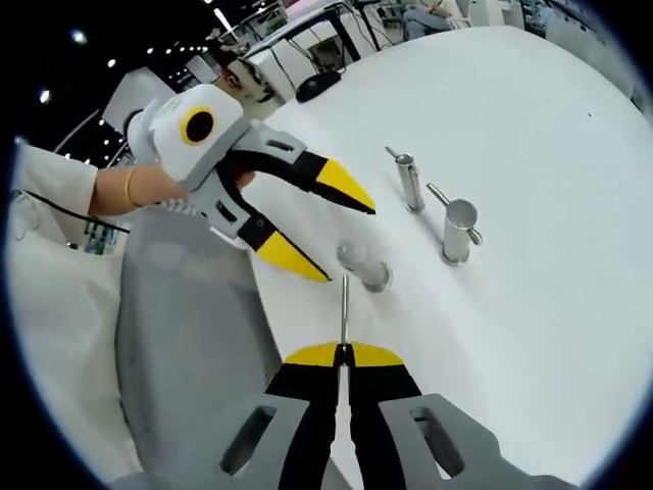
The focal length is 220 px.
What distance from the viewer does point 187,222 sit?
250 mm

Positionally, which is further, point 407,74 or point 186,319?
point 407,74

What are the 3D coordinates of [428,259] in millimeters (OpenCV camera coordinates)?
(74, 9, 168)

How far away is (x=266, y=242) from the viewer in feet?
0.448

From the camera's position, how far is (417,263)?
17.1 cm

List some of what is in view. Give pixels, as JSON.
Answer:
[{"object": "cotter pin", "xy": [344, 307]}]

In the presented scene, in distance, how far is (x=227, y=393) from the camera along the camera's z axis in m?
0.170

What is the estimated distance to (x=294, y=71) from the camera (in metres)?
1.394

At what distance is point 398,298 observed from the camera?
16.7cm

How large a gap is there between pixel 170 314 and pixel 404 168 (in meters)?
0.260

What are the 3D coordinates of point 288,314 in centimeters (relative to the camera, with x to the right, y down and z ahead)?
(-5.0, 6.6, 20.5)

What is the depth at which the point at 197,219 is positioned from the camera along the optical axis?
0.266 m

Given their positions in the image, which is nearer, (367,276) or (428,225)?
(367,276)

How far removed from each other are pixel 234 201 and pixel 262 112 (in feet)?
10.137

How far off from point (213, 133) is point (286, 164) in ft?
0.204

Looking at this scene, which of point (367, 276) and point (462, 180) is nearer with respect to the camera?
point (367, 276)

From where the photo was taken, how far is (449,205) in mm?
112

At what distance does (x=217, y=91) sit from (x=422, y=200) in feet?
0.613
